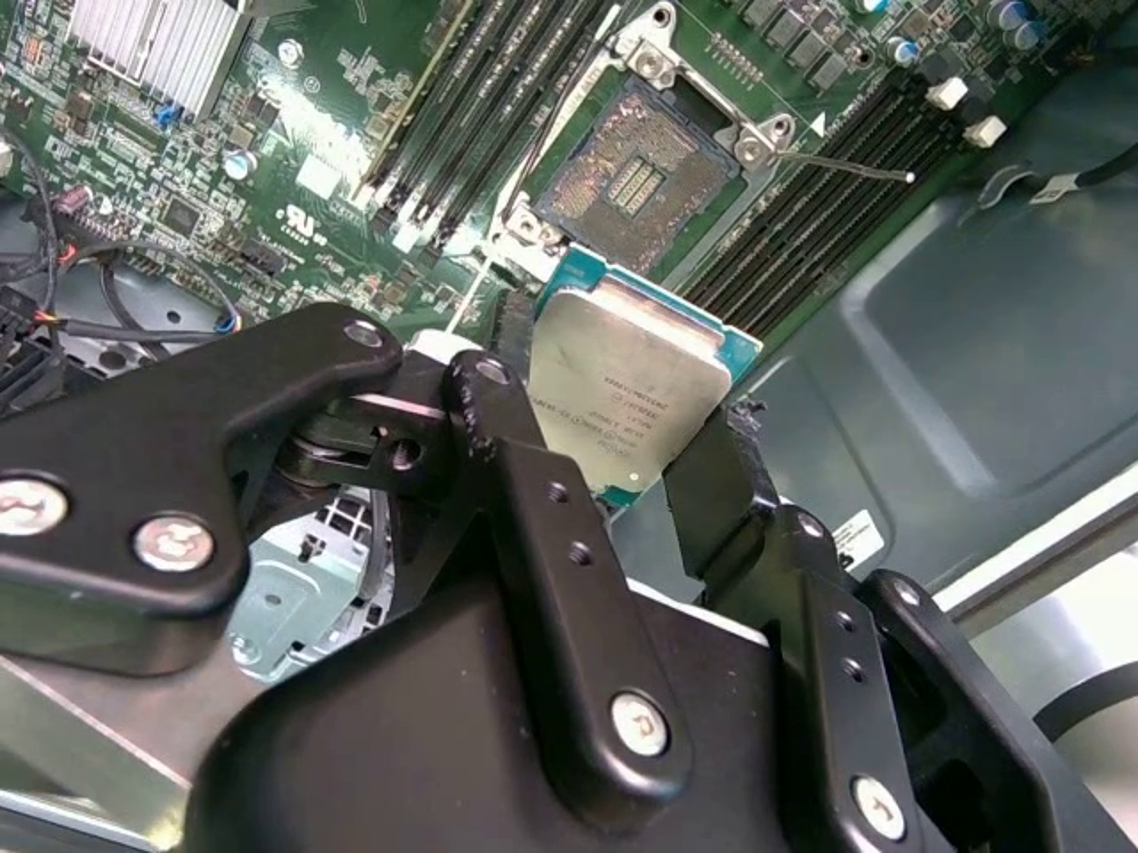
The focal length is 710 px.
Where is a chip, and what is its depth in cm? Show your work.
Location: (646, 173)
Opposite edges: (584, 143), (687, 225)
Size in pixels = sqrt((687 - 584)^2 + (225 - 143)^2) = 132 px
Actual size: about 4.9 cm
Depth = focal length * actual size / size in pixels = 710 * 4.9 / 132 = 26.4 cm
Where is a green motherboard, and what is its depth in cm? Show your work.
Location: (361, 146)
Opposite edges: (47, 171), (964, 171)
Size in pixels = 964 - 47 = 917 px
Actual size: about 33.7 cm
Depth = focal length * actual size / size in pixels = 710 * 33.7 / 917 = 26.1 cm
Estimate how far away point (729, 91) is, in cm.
23.9
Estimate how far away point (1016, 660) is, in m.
0.33
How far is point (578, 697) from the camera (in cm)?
6.2
